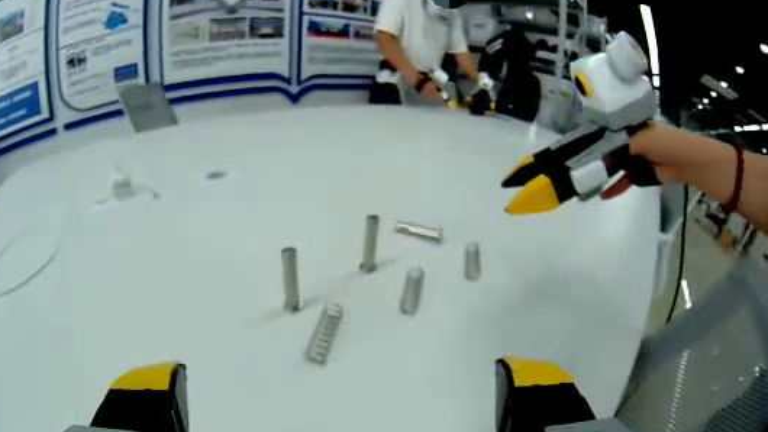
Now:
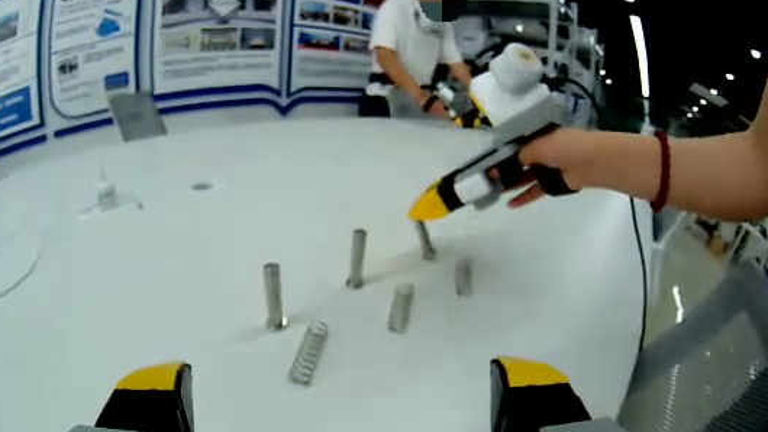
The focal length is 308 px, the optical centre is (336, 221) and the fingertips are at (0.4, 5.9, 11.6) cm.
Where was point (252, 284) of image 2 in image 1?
[270, 268]
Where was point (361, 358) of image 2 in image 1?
[373, 340]
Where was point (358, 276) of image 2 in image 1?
[371, 260]
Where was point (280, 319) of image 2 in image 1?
[297, 301]
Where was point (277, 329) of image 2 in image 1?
[294, 311]
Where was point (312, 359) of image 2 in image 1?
[328, 340]
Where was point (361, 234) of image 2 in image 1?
[374, 219]
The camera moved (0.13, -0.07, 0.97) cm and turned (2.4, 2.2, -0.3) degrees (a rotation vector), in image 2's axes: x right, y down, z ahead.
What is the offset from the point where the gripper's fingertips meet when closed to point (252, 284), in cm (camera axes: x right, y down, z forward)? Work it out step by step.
In image 1: (270, 268)
Lens distortion: small
With the camera's turn undone = (270, 268) rotated by (-2.4, -2.2, 0.3) degrees = (257, 281)
Shift in x = 257 − 252 = 5 px, too small to triangulate
Depth by eye ≈ 27.9 cm
Right of the camera ≈ -7.9 cm
Down from the camera ≈ 6.0 cm
From the fingertips = (right, down, depth) − fingertips = (-7.9, 6.0, 27.9) − (0.4, 5.9, 11.6) = (-8.3, 0.1, 16.3) cm
Is that point where the fingertips would close? no
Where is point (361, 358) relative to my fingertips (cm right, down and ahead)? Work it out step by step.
In image 1: (373, 340)
Lens distortion: small
With the camera's turn undone = (373, 340) rotated by (-2.4, -2.2, 0.3) degrees = (361, 355)
Shift in y = 355 − 358 = -3 px, too small to triangulate
Depth by eye ≈ 21.0 cm
Right of the camera ≈ 1.9 cm
Down from the camera ≈ 10.1 cm
From the fingertips = (right, down, depth) − fingertips = (1.9, 10.1, 21.0) − (0.4, 5.9, 11.6) = (1.5, 4.2, 9.4) cm
Is that point where the fingertips would close? no
